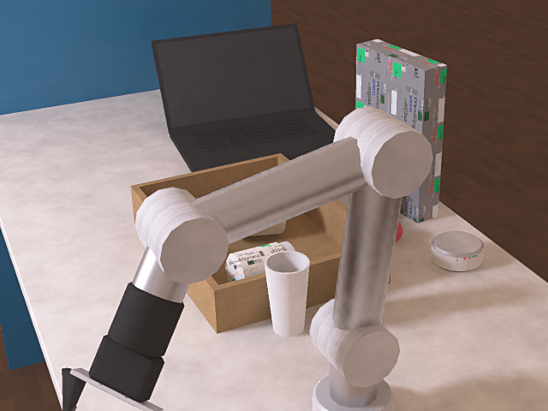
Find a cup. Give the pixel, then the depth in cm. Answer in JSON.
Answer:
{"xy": [288, 290], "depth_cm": 132.7}

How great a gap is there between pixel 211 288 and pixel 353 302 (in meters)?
0.314

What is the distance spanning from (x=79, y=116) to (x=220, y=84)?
0.357 m

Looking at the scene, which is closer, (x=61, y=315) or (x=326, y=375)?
(x=326, y=375)

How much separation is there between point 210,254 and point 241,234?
0.042 meters

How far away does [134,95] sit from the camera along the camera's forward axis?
2.314 meters

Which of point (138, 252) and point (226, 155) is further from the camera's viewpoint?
point (226, 155)

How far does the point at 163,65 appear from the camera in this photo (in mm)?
2079

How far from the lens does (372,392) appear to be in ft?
3.848

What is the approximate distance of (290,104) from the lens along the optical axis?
7.021 ft

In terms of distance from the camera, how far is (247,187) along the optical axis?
1.029 m

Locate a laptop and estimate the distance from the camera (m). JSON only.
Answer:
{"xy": [238, 96], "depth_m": 2.112}

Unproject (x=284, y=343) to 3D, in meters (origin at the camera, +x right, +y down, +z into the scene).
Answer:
(0.016, 0.201, 1.357)

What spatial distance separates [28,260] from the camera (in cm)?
159.4

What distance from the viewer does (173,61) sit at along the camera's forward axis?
208.6 cm

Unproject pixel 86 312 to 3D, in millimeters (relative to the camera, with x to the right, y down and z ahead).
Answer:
(-291, 167, 1444)

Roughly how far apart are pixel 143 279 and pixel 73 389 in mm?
154

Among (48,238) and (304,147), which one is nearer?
(48,238)

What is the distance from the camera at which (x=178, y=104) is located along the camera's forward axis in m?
2.074
